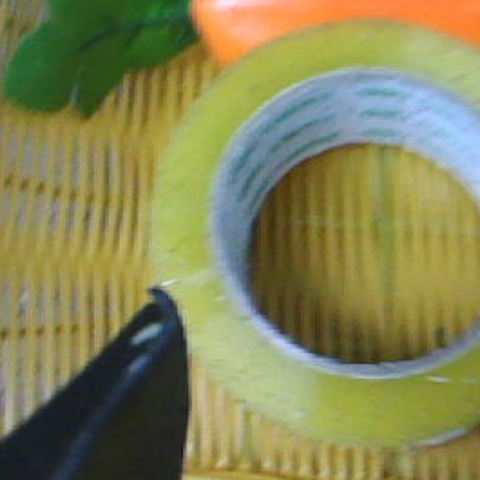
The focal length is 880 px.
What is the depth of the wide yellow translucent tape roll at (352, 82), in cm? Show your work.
Physical size ≈ 11.0 cm
Opposite edges: (273, 417), (467, 46)
Size in pixels = √((467 - 273)² + (417 - 46)²) = 419 px
Distance = focal length · physical size / size in pixels = 880 · 11.0 / 419 = 23.1 cm
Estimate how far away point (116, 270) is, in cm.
26.5
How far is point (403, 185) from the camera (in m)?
0.282
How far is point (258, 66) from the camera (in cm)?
24.7
